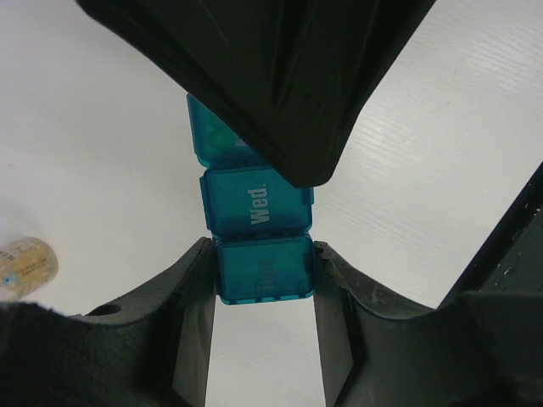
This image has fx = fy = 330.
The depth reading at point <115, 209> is 30cm.
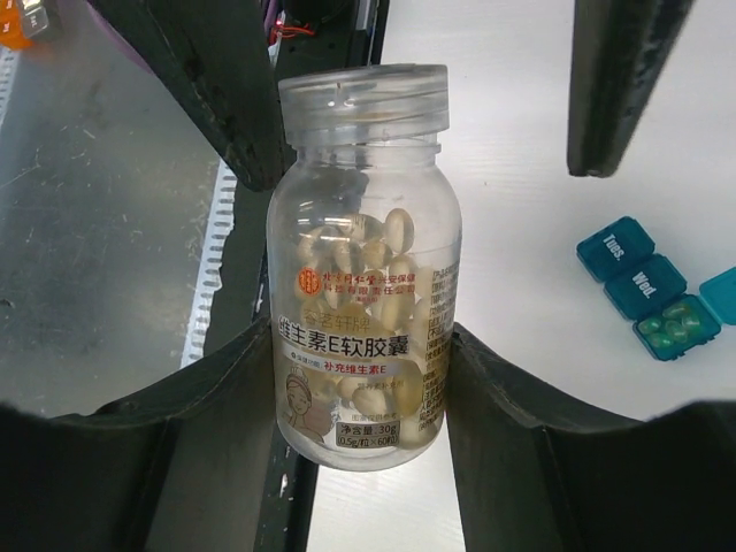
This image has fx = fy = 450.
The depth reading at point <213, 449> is 9cm.
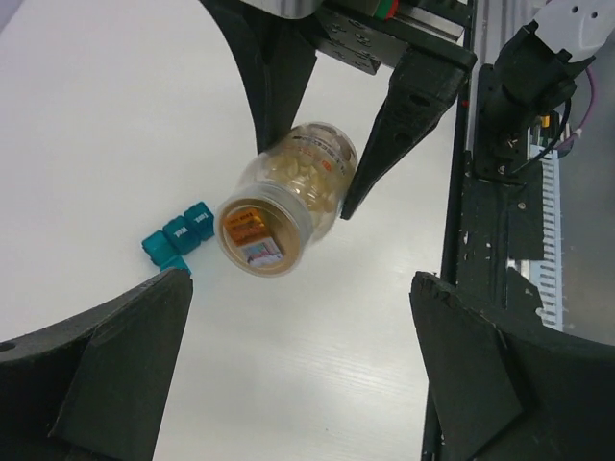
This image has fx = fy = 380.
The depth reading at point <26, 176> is 48cm.
